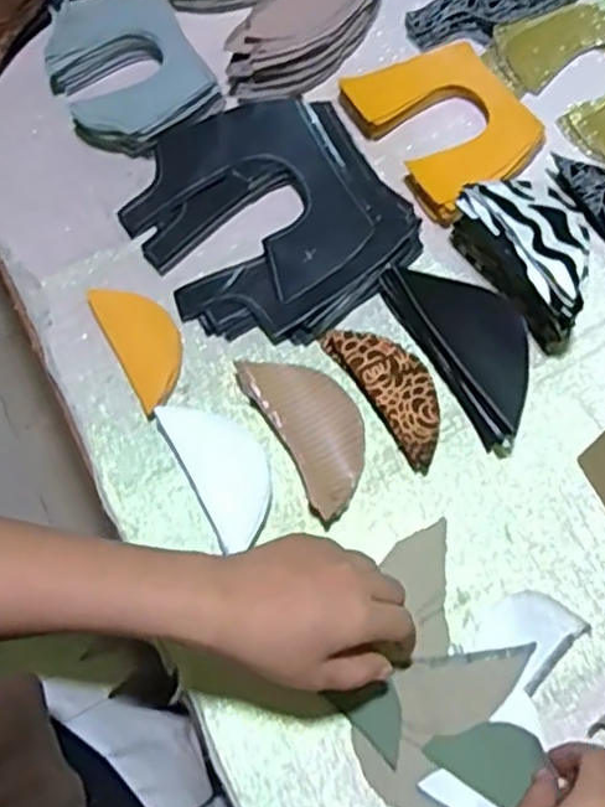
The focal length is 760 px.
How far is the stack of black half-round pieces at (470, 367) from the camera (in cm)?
55.9
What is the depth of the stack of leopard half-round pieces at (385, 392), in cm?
55.8
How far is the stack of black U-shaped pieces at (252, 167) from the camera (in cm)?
60.6
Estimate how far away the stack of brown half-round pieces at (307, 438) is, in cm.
53.9
